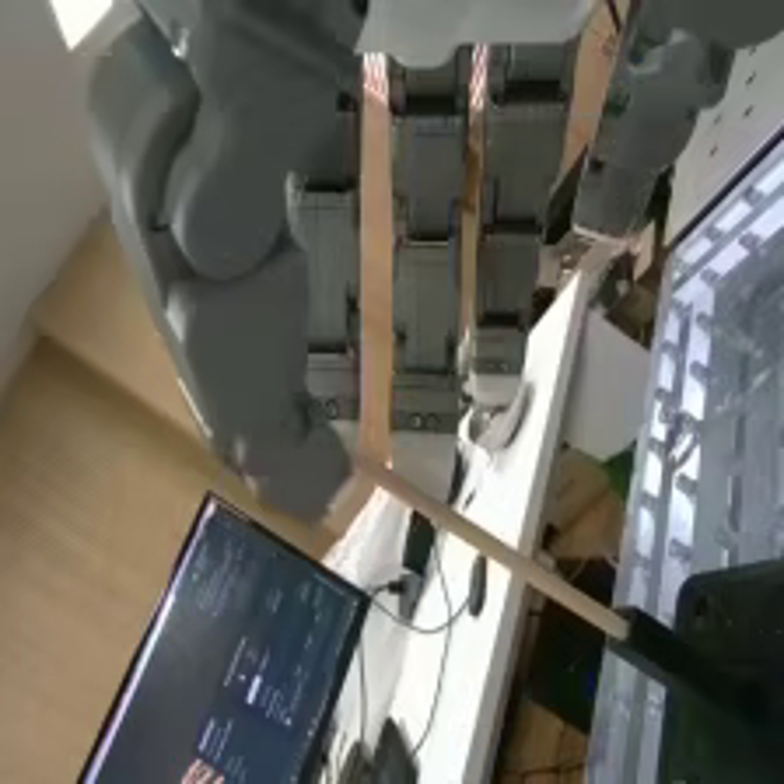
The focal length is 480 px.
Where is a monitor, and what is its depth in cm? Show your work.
Location: (239, 673)
Edge pixels: (146, 639), (327, 721)
Span in the image = sqrt((327 - 146)^2 + (721 - 639)^2) = 199 px
Physical span: about 32.3 cm
Depth = focal length * physical span / span in the image = 480 * 32.3 / 199 = 77.9 cm
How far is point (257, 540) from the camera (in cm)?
84.8
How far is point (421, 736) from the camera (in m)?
0.601
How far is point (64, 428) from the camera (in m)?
2.535
